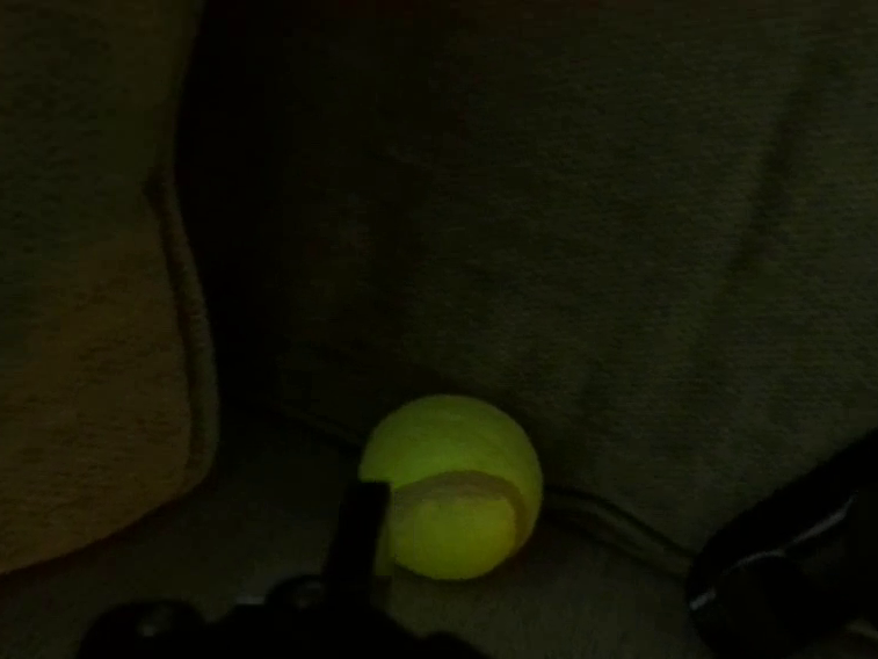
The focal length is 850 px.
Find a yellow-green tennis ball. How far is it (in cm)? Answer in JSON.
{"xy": [452, 456], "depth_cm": 26.7}
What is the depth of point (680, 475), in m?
0.290
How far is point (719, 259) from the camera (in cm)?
26.9
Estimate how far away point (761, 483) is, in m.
0.286
